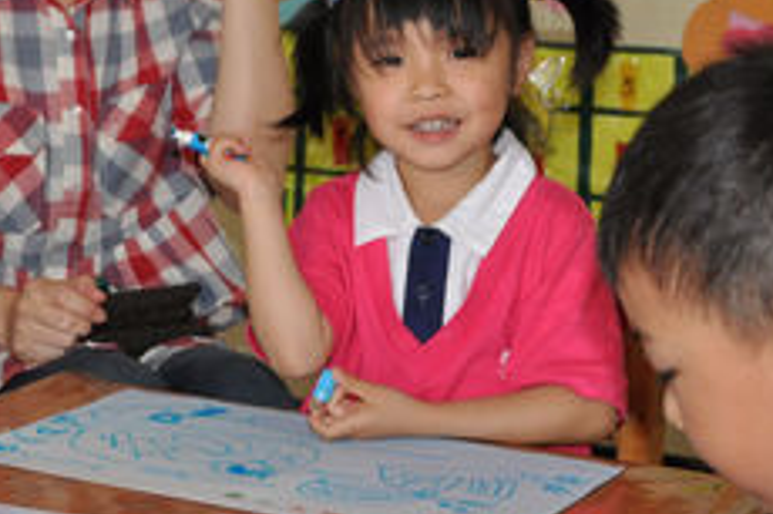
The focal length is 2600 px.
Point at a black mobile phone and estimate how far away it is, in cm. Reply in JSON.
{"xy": [149, 317], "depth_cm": 227.0}
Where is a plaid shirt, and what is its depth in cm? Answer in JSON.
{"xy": [21, 139], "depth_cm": 239.9}
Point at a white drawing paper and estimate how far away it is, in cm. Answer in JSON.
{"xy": [300, 472], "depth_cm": 184.8}
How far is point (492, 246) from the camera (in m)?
2.162
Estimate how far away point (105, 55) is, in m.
2.442
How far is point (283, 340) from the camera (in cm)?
212.3
